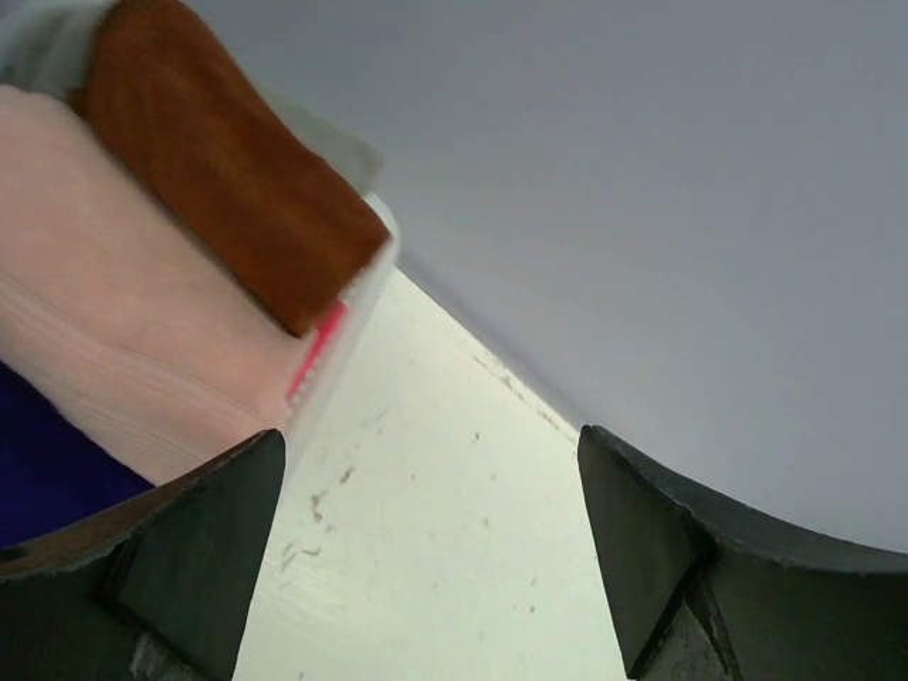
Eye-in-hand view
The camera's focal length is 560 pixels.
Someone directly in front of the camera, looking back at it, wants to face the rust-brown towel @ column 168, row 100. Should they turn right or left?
right
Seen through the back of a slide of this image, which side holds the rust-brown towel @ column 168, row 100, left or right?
right
